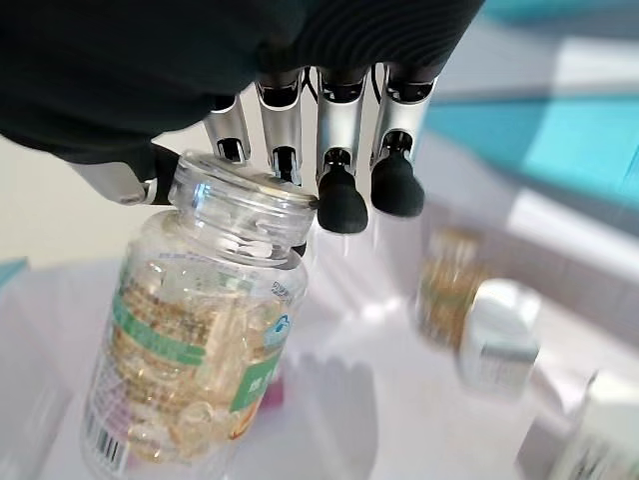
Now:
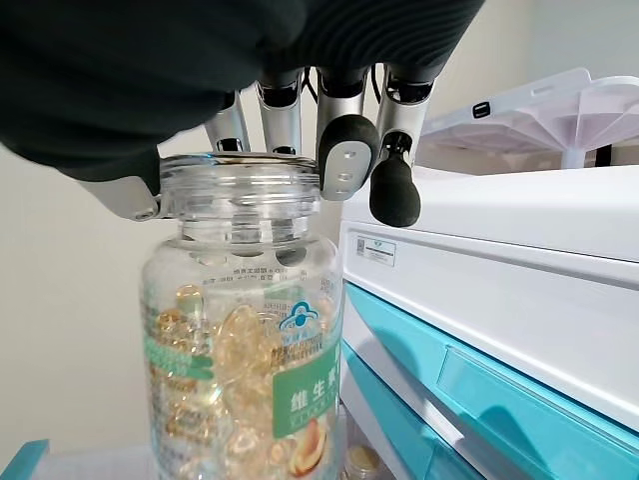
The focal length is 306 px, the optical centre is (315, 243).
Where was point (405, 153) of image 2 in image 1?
on the gripper
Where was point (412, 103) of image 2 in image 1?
on the gripper
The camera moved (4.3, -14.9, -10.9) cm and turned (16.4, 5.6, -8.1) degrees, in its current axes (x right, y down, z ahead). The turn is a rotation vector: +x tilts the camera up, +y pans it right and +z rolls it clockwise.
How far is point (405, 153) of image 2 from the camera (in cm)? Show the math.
Same point in image 1: it moves with the camera, so can't triangulate
Estimated depth ≈ 9.9 cm
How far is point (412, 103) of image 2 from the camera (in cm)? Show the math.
Same point in image 1: it moves with the camera, so can't triangulate
Estimated depth ≈ 8.8 cm
